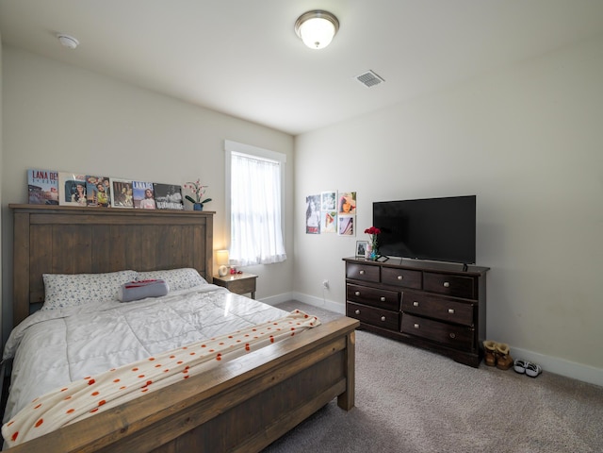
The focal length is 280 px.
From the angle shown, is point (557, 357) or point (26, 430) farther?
point (557, 357)

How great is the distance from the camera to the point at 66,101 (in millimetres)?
2662

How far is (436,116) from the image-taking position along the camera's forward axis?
3.18 meters

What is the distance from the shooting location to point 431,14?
201cm

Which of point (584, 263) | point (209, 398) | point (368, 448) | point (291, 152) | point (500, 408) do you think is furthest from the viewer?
point (291, 152)

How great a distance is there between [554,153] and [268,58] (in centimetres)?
268

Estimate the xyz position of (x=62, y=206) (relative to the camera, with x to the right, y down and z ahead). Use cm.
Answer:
(-213, -18, 250)

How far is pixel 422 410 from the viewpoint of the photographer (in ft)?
6.46

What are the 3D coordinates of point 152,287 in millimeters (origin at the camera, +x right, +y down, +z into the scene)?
(-1358, 553, 2545)

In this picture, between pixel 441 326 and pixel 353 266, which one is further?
pixel 353 266

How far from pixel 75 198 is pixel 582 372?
472 cm

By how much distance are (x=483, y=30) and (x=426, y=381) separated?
9.29 feet

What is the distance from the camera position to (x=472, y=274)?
2.51m

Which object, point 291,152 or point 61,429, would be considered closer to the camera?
point 61,429

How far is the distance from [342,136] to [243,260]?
7.56 ft

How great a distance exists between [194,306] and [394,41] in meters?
2.74

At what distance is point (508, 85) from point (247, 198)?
3.27 m

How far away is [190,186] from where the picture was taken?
137 inches

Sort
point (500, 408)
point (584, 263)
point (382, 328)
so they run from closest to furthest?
1. point (500, 408)
2. point (584, 263)
3. point (382, 328)

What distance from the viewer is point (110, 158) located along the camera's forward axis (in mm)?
2902

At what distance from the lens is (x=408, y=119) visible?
340 cm

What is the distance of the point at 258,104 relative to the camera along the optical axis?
352 centimetres

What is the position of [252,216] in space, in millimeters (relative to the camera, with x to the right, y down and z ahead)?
(-724, -148, 4176)
